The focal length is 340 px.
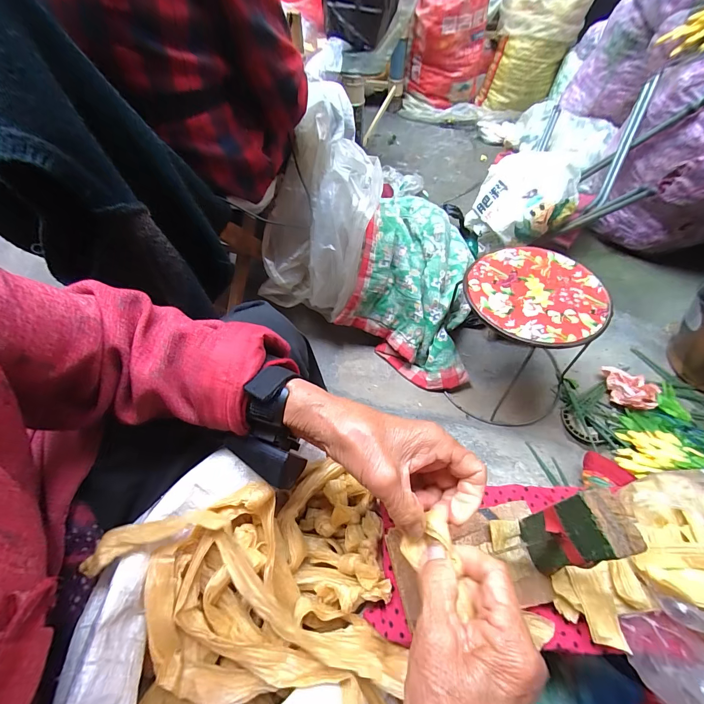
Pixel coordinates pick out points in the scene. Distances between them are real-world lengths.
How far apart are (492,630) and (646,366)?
3.416 feet

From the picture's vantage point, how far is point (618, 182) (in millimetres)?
1066

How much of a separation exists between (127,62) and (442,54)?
4.810 feet

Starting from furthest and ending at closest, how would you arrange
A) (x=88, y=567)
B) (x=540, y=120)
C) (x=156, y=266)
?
(x=540, y=120)
(x=156, y=266)
(x=88, y=567)

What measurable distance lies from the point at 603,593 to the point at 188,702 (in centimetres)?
33.3

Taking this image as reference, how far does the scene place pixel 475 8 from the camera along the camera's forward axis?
4.475ft

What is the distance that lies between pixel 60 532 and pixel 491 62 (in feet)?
6.980

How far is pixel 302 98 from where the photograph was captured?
2.210ft

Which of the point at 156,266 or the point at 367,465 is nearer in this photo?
the point at 367,465

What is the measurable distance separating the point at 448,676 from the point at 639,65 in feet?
5.139

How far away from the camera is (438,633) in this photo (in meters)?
0.187

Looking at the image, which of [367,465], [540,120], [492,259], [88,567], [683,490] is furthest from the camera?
[540,120]

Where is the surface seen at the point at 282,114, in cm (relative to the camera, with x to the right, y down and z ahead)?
(-13.8, -47.3, 68.2)

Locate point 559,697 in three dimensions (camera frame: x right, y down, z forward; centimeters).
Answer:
(23.5, 39.2, 38.9)

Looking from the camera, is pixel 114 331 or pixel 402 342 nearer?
pixel 114 331

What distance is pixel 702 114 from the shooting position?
0.837m

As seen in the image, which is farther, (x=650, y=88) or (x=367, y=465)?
(x=650, y=88)

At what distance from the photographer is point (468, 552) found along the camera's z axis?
0.227 metres

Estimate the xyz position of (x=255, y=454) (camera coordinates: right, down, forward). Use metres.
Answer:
(-0.082, 0.087, 0.290)

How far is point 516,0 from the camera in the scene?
4.268 feet

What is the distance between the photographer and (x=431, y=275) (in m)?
0.873

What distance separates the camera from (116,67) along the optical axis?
0.497m

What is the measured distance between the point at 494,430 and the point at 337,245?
58.3 centimetres
